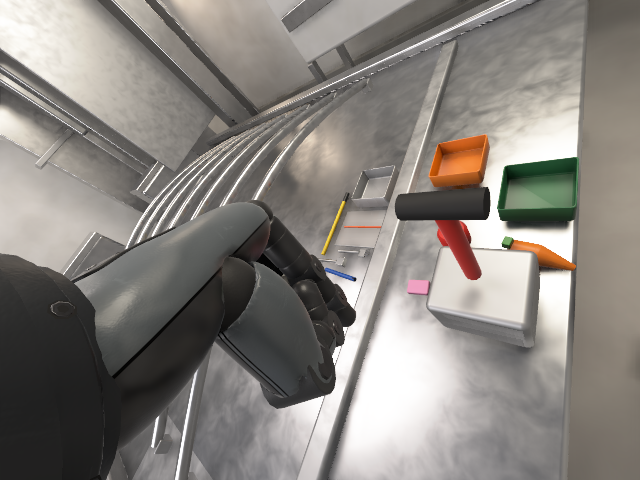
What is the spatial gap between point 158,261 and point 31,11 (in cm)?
278.2

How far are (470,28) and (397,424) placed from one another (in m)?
1.398

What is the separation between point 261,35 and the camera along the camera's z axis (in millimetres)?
2847

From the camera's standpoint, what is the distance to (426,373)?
562 mm

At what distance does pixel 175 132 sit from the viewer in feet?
7.535

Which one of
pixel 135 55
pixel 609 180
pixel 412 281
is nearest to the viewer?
pixel 412 281

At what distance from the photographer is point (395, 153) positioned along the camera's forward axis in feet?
3.186

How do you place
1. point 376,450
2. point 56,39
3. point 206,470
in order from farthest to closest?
point 56,39
point 206,470
point 376,450

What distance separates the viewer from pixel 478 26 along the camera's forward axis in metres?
1.049

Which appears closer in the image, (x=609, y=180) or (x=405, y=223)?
(x=405, y=223)

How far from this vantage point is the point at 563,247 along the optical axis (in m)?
0.532

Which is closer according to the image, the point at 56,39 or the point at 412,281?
the point at 412,281

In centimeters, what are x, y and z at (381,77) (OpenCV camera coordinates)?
(30.4, -80.4, 131.7)

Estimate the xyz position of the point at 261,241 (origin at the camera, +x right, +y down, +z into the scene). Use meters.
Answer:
(-0.025, 0.001, 0.113)

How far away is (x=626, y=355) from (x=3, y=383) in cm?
138.7

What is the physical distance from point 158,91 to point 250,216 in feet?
8.972

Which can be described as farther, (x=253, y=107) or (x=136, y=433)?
(x=253, y=107)

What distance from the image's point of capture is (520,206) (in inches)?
24.28

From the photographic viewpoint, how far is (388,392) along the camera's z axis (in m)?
0.586

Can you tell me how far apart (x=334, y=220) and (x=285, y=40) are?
2.750 metres

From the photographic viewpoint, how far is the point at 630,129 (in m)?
1.192

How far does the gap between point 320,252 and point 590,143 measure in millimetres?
1411

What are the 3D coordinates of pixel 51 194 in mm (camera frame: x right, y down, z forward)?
(-2609, -442, 2586)
